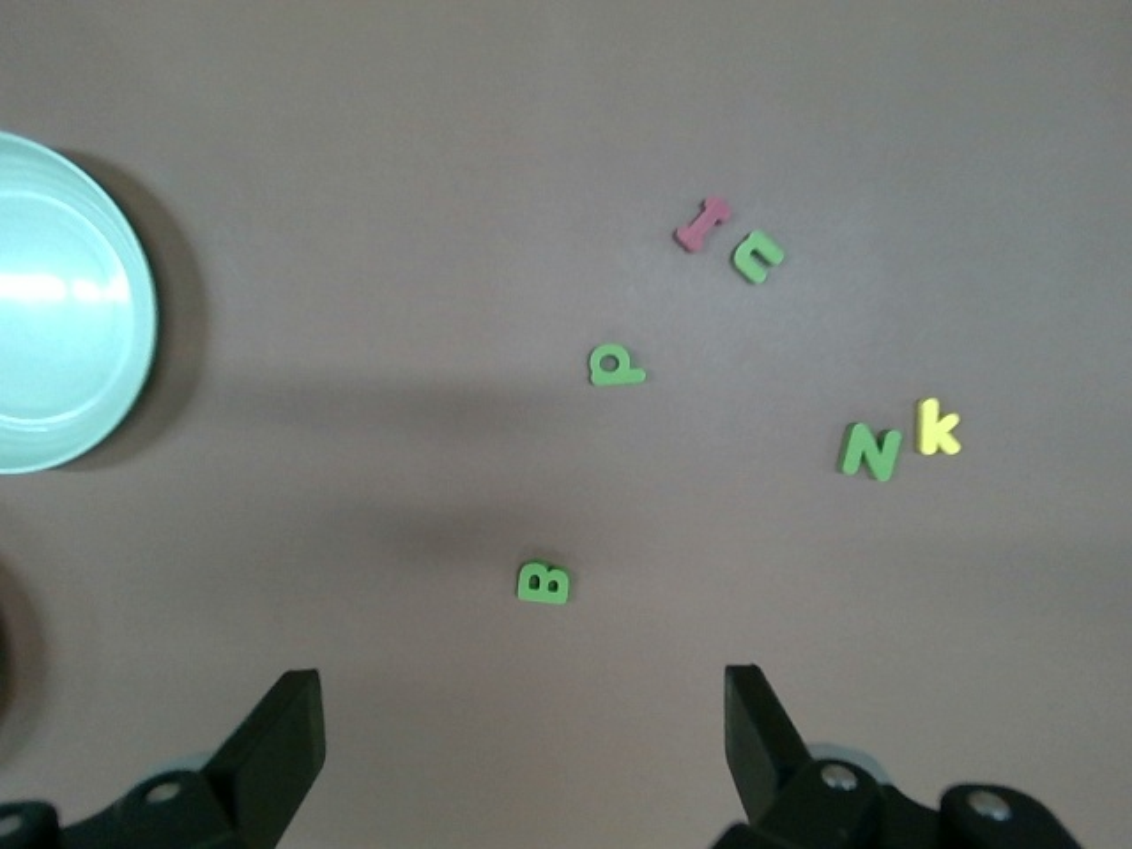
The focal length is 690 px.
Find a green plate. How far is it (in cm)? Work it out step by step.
Pixel: (76, 282)
Edge pixels: (78, 168), (78, 455)
Size in the image = 455 − 168 = 287 px
Physical size ≈ 16.5 cm
Depth = focal length × physical size ÷ size in the image = 690 × 16.5 ÷ 287 = 39.7 cm
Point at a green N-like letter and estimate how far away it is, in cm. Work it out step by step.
Pixel: (858, 446)
Edge pixels: (842, 446), (897, 457)
Size in the image = √((897 − 842)² + (457 − 446)²) = 56 px
Physical size ≈ 3.4 cm
Depth = focal length × physical size ÷ size in the image = 690 × 3.4 ÷ 56 = 41.9 cm
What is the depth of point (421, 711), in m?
0.444
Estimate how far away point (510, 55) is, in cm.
39.6
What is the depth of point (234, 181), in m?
0.409
